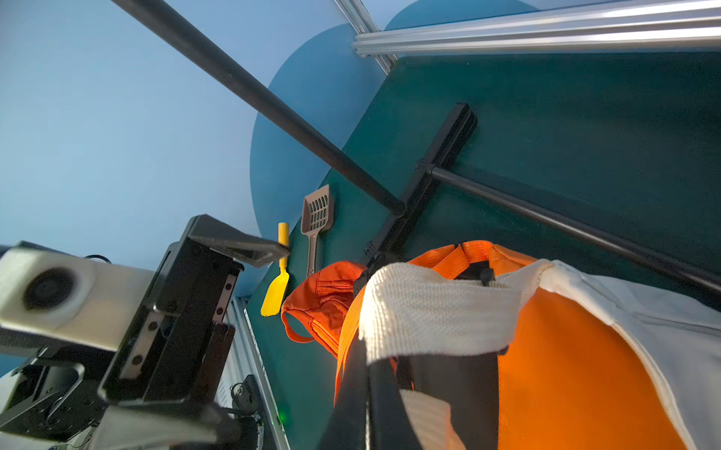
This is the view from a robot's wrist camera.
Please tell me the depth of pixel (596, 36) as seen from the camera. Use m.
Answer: About 0.301 metres.
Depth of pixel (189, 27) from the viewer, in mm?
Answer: About 186 millimetres.
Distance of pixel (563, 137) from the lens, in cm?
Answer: About 33.3 centimetres.
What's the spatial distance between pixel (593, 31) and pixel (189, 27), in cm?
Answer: About 42.9 centimetres.
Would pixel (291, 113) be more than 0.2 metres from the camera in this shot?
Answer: Yep.
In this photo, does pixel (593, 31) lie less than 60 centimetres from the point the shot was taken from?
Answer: Yep.
